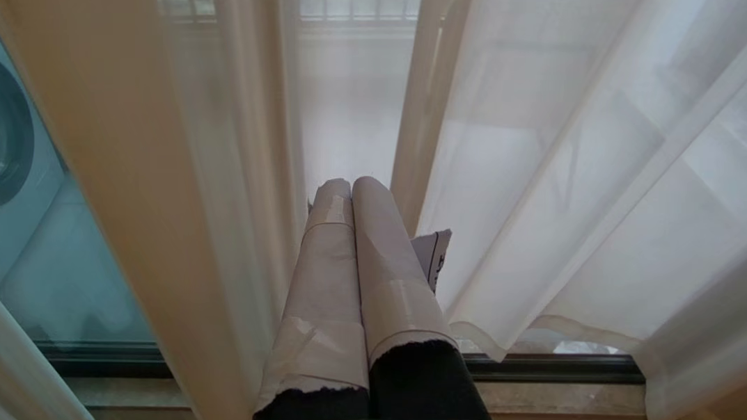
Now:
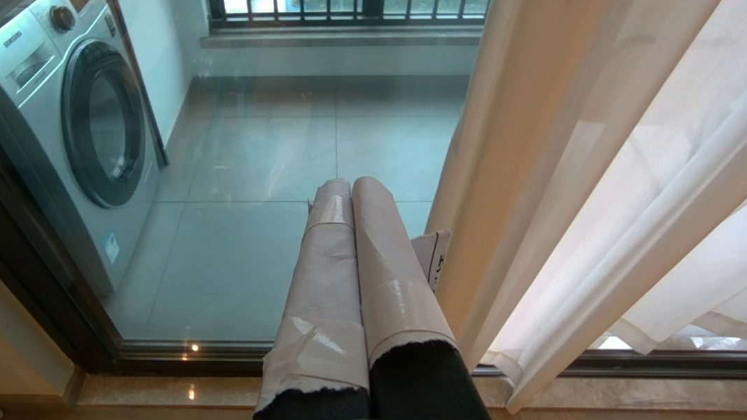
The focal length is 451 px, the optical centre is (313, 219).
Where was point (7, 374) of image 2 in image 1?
out of view
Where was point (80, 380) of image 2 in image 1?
out of view
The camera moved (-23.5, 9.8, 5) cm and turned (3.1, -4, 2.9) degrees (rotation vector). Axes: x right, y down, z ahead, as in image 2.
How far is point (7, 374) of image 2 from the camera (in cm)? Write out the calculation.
Same point in image 1: out of view, so can't triangulate
Estimated depth ~ 103.0 cm
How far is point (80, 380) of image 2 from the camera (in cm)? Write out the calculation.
Same point in image 1: out of view, so can't triangulate
Estimated depth ~ 118.0 cm
